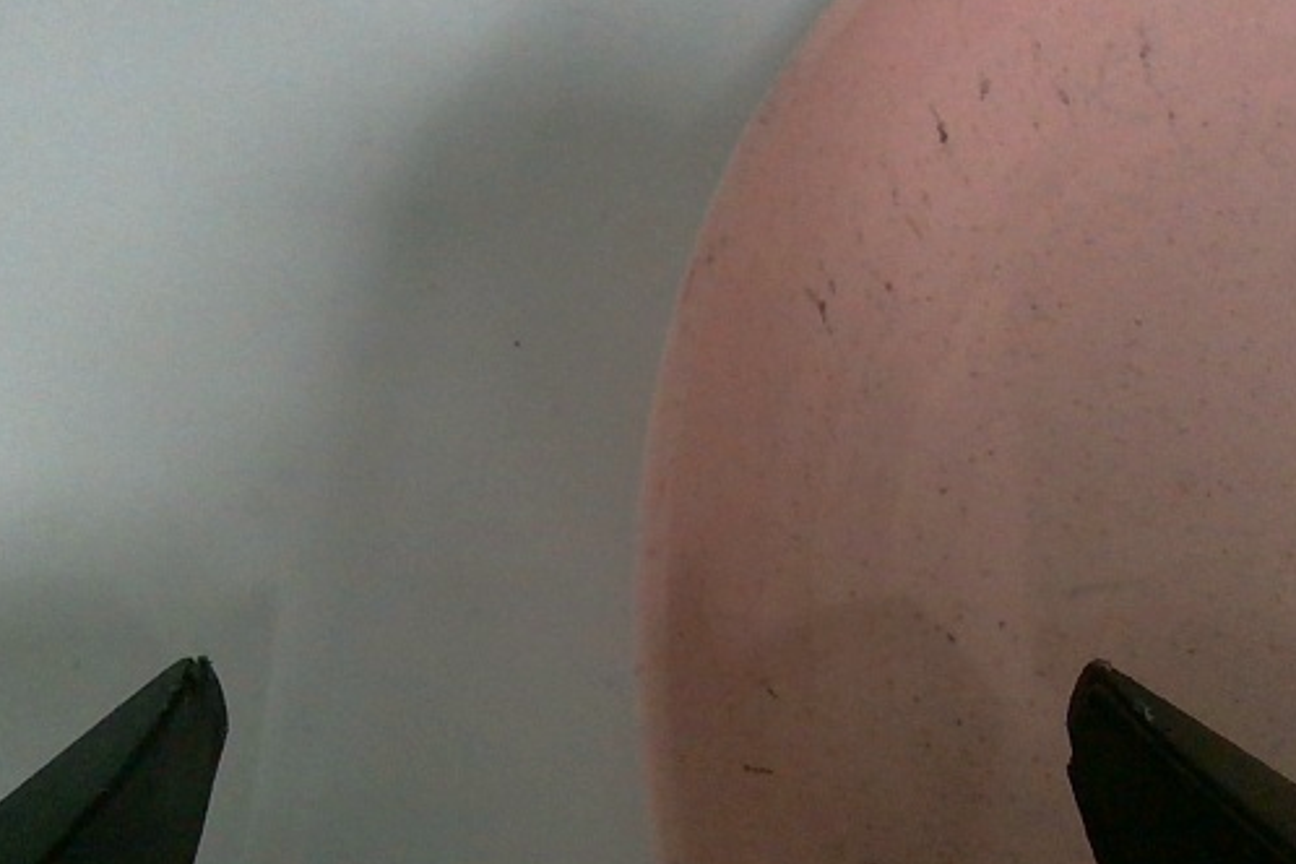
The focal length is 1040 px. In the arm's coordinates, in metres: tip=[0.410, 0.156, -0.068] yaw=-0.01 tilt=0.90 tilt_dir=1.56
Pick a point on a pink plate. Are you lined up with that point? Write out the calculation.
Pink plate: at (1008, 420)
Going straight down, the gripper lands at: (608, 691)
Gap right in the picture: about 0.048 m
Gap up in the picture: about 0.032 m
Picture right, in the arm's axes = (cos(yaw), sin(yaw)) = (cos(-0.01), sin(-0.01)) = (1.000, -0.010)
Picture up, in the arm's axes = (-sin(yaw), cos(yaw)) = (0.010, 1.000)
Move = gap right * picture right + gap up * picture up = 0.048 * (1.000, -0.010) + 0.032 * (0.010, 1.000) = (0.048, 0.032) m
New position = tip + move = (0.410, 0.156) + (0.048, 0.032) = (0.458, 0.188) m
Length of the move = sqrt(0.048^2 + 0.032^2) = 0.058 m
Lined up (within 0.02 m)? 0.058 >= 0.02, so no
